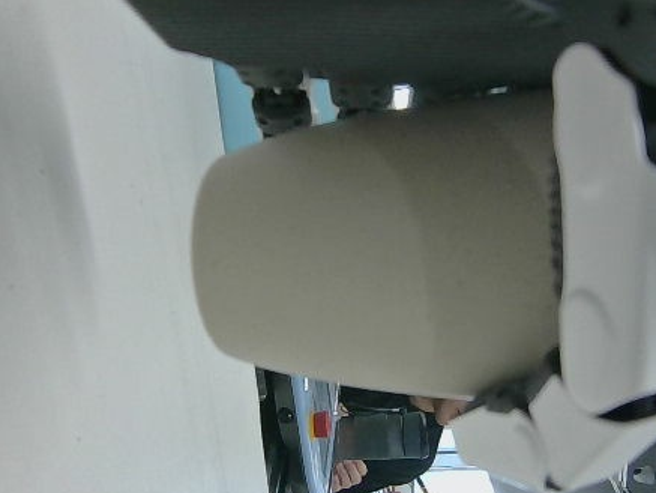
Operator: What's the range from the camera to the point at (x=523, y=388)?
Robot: Depth: 11.1 cm.
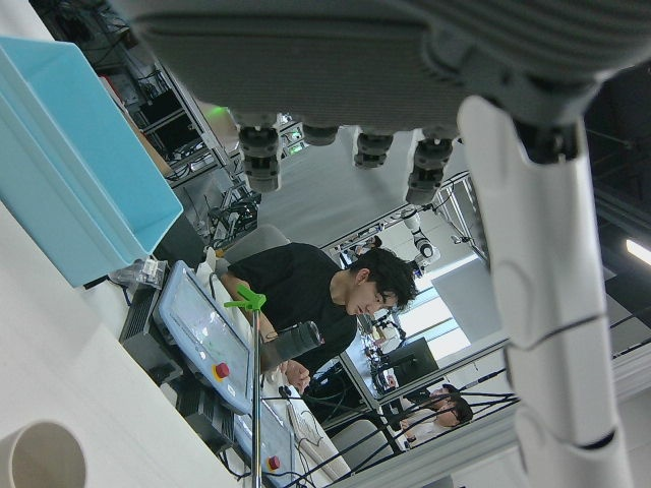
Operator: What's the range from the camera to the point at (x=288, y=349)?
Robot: Depth: 126.4 cm.
